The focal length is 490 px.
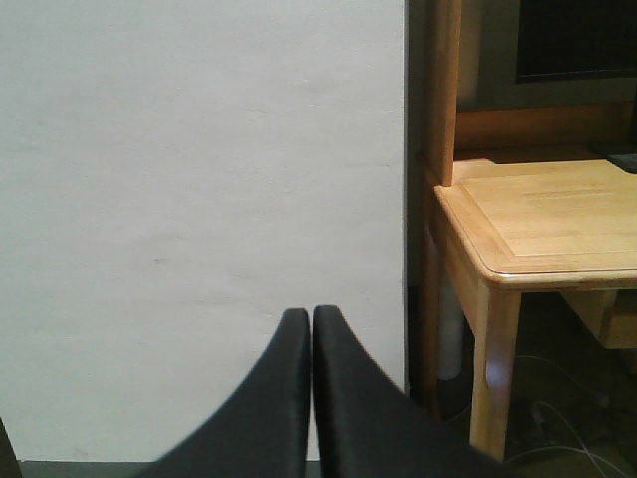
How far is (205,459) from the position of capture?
0.203 ft

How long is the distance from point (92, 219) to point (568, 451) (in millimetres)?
1176

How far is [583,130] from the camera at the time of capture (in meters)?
0.990

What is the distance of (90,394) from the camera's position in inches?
41.11

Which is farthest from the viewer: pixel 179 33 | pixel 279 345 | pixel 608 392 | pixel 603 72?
pixel 608 392

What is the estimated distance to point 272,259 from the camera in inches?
35.22

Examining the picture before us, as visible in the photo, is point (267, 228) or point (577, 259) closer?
point (577, 259)

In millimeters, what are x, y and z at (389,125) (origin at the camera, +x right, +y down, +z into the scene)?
(129, -146, 787)

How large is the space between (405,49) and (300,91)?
0.170 metres

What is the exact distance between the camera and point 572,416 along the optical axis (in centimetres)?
127.0

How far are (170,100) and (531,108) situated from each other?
0.687 meters

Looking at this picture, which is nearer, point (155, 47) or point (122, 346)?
point (155, 47)

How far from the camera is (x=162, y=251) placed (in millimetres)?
900

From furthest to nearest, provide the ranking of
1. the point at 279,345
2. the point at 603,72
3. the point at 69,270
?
the point at 69,270 → the point at 603,72 → the point at 279,345

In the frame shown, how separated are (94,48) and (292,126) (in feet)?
1.071

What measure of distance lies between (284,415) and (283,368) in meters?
0.015

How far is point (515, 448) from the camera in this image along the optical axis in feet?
3.842

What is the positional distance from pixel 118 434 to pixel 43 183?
57.5cm

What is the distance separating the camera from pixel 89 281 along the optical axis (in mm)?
935

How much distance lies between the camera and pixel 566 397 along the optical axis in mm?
1332

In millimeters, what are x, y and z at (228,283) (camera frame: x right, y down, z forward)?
(-149, 122, 918)

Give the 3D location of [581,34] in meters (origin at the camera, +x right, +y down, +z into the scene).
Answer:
(0.435, -0.293, 0.798)

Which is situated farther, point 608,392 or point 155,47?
point 608,392
